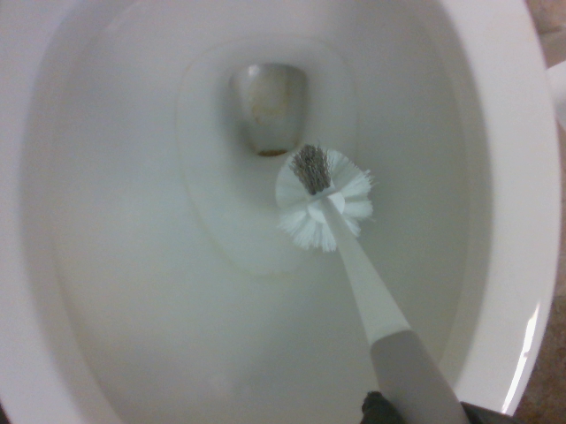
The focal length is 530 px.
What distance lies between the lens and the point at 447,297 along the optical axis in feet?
1.17

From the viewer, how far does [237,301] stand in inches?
17.90

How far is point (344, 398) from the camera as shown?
0.40 metres

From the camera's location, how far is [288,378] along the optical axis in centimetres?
41.9

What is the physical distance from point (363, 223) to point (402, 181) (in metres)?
0.05

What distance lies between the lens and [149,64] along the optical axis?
0.41 meters

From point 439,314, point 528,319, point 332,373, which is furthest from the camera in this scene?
point 332,373

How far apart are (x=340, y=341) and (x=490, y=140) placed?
19.9cm

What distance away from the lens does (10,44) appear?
0.972 feet

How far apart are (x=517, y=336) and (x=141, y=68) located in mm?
311

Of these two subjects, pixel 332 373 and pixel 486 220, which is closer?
pixel 486 220

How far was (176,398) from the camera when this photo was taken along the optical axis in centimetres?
38.7

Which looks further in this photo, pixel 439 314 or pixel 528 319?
pixel 439 314

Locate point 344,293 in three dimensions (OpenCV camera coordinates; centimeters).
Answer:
(5.1, 7.4, 45.1)

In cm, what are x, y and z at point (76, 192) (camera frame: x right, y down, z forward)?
(-14.0, -0.9, 36.3)

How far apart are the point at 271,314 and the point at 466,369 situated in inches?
7.02

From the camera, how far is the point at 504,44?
0.30 m

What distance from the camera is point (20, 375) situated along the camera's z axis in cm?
30.5

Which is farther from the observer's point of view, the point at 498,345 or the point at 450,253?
the point at 450,253

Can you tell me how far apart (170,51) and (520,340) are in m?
0.32

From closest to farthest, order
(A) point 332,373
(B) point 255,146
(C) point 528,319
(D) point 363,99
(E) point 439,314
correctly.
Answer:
(C) point 528,319, (E) point 439,314, (A) point 332,373, (D) point 363,99, (B) point 255,146

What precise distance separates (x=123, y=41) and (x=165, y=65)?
6.2 centimetres

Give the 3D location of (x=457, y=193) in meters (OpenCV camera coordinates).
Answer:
(0.115, -0.008, 0.359)
